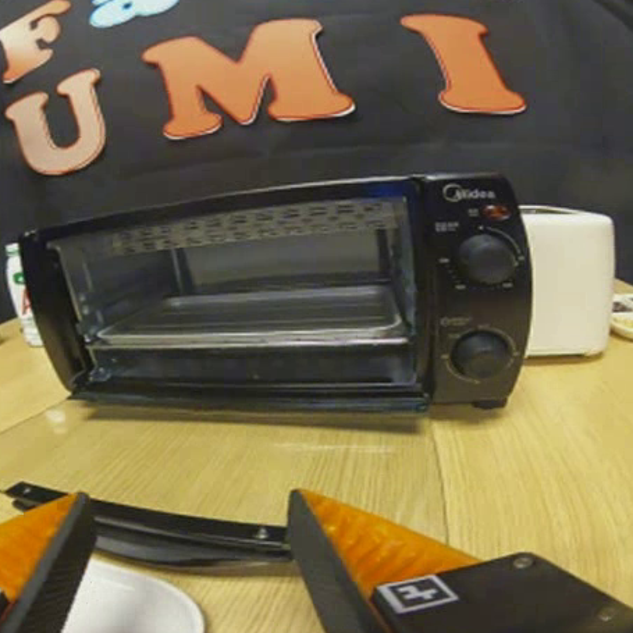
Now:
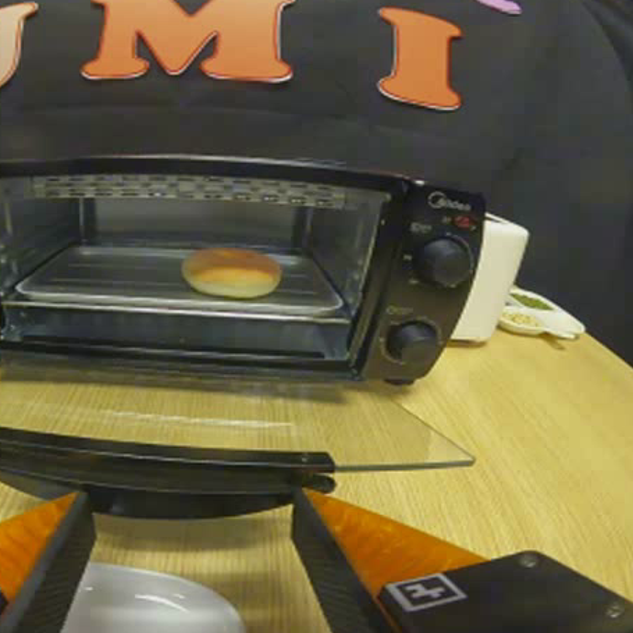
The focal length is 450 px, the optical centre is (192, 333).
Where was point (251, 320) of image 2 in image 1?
[314, 347]
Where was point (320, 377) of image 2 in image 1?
[394, 405]
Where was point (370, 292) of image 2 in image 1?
[425, 307]
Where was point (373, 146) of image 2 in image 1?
[460, 165]
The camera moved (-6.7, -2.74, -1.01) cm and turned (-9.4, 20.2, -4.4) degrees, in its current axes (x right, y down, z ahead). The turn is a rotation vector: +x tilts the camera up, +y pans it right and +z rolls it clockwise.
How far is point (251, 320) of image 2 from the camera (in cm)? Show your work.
In image 1: (314, 347)
Lens distortion: small
Without the rotation = (314, 347) rotated by (9.4, -20.2, 4.4) degrees = (154, 276)
Disparity in x = 154 - 251 = -97 px
Pixels from centre = 154 - 192 = -38 px
Depth = (focal length * move right - pixels from centre * move ahead) / disparity = (450 * (-6.7) - (-38) * (-1.01)) / (-97) = (-3015 - 38.38) / (-97) = -3053.38 / (-97) = 31.5 cm
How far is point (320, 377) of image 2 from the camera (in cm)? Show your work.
In image 1: (394, 405)
Lens distortion: too large to triangulate
Depth by eye: about 30.0 cm
